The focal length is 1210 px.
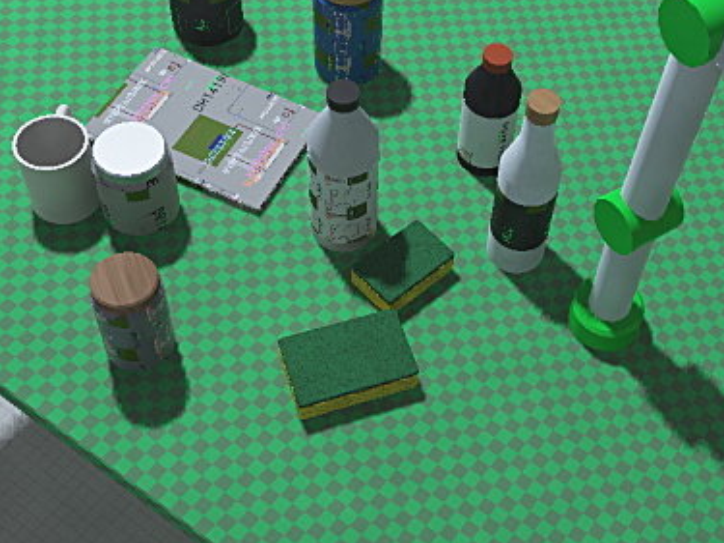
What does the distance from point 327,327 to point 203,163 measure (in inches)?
9.83

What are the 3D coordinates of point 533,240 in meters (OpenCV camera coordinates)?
(0.169, -0.030, 1.192)

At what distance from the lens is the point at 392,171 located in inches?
51.55

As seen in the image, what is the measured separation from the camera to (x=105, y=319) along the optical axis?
1.099m

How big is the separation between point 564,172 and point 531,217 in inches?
6.86

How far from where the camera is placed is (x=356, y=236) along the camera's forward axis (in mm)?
1232

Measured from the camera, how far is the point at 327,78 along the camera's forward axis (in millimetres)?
1368

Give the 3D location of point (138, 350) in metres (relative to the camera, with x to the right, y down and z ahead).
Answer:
(-0.199, 0.070, 1.136)

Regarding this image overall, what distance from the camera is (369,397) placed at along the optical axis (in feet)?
3.771

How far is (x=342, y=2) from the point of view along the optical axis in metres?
1.267

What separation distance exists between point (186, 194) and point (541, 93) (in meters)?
0.412

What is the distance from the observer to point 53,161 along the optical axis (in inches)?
50.49

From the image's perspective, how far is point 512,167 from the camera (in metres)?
1.119
